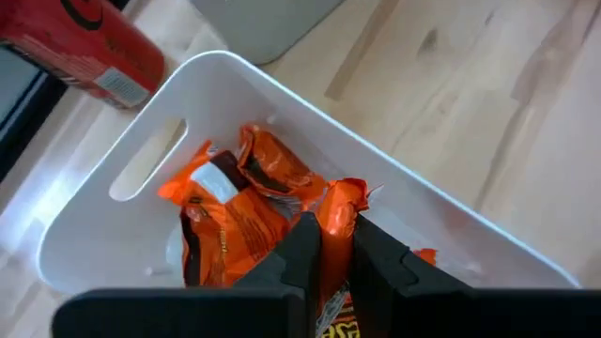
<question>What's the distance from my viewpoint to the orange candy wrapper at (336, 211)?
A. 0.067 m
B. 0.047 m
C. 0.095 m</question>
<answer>C.</answer>
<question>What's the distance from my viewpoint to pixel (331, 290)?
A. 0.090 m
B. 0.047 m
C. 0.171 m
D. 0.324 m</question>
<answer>A.</answer>
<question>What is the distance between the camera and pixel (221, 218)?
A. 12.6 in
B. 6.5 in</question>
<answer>B.</answer>
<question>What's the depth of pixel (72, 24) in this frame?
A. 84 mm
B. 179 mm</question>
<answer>B.</answer>
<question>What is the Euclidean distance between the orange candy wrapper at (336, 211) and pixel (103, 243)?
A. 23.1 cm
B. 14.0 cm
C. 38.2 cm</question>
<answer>B.</answer>
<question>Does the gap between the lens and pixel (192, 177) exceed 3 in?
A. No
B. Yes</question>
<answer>B.</answer>
